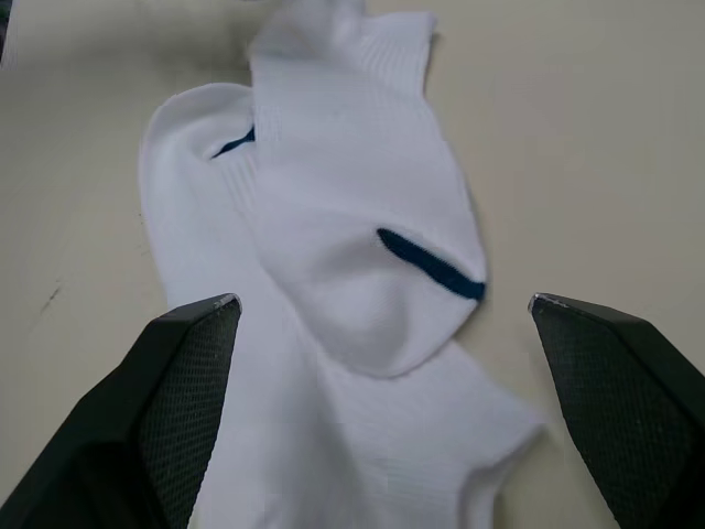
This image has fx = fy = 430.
Of the two, the surface at (161, 399) and the surface at (308, 57), the farther is the surface at (308, 57).
The distance from the surface at (206, 267) to the surface at (308, 57) is 13.1 cm.
The distance between the lens and the surface at (448, 315) is 13.8 cm.
Looking through the camera, the surface at (308, 21) is about 24.5 cm away.
Relative to the camera, the surface at (431, 132) sits at a depth of 18.4 cm.
